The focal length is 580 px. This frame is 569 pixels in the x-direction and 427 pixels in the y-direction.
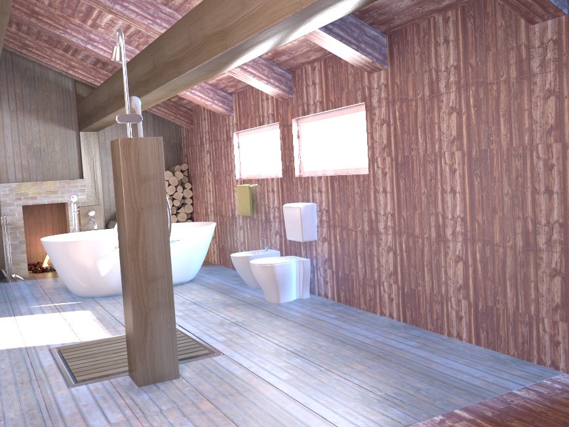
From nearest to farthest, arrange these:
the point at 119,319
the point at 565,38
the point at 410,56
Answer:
the point at 565,38
the point at 410,56
the point at 119,319

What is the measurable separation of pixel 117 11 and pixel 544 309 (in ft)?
13.4

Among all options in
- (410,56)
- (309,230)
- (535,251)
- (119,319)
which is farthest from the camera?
(309,230)

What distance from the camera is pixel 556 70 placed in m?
3.15

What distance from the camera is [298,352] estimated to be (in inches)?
155

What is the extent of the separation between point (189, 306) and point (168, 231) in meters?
2.19

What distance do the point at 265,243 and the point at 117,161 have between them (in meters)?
3.10

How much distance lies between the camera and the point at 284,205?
5765mm

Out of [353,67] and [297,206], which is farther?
[297,206]

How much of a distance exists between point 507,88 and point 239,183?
4.17 meters

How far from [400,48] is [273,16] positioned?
62.3 inches

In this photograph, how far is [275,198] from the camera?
20.7ft

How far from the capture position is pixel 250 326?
4.68 m

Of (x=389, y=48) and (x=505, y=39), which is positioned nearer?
(x=505, y=39)

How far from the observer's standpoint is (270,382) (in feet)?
11.2

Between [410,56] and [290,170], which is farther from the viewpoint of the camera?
[290,170]

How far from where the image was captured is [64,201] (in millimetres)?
8189

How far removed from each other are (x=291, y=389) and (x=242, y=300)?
2416 mm

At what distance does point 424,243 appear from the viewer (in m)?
4.23

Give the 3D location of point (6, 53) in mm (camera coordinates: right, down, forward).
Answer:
(-3816, -2199, 7956)

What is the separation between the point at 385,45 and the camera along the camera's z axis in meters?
4.40

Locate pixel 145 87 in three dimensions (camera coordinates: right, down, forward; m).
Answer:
(-1.23, -1.12, 5.15)

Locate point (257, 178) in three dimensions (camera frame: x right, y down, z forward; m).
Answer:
(-0.32, -0.42, 6.86)
